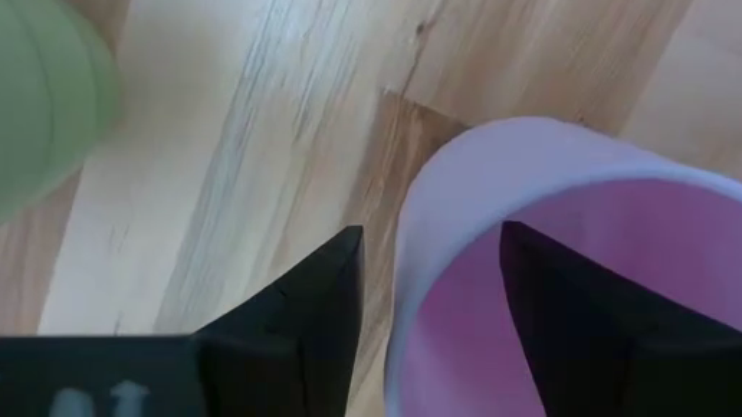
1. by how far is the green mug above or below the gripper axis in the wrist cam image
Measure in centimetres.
3.7 cm up
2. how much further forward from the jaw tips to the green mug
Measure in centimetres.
1.1 cm
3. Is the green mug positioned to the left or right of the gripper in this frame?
Left
